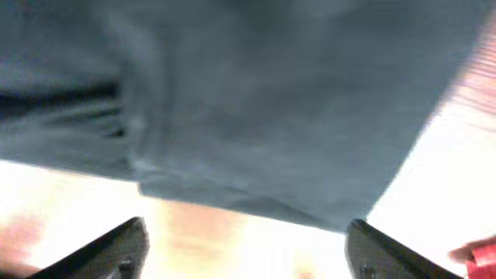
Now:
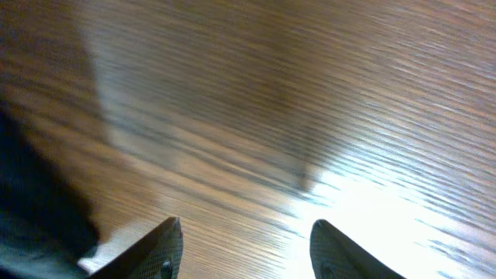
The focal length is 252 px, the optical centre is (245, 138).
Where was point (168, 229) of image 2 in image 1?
on the gripper
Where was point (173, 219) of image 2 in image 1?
on the gripper
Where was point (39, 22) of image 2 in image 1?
out of view
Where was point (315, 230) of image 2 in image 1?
on the gripper
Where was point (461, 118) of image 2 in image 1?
out of view
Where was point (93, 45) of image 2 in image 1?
out of view
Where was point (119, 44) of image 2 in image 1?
out of view
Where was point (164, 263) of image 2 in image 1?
on the gripper
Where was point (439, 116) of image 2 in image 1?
out of view
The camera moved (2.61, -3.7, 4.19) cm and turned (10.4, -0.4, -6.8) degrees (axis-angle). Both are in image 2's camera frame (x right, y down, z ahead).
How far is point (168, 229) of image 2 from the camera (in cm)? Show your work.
Match in image 1: it moves with the camera, so can't triangulate
Depth ≈ 8.1 cm
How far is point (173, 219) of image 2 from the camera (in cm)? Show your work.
Match in image 1: it moves with the camera, so can't triangulate
Depth ≈ 8.9 cm
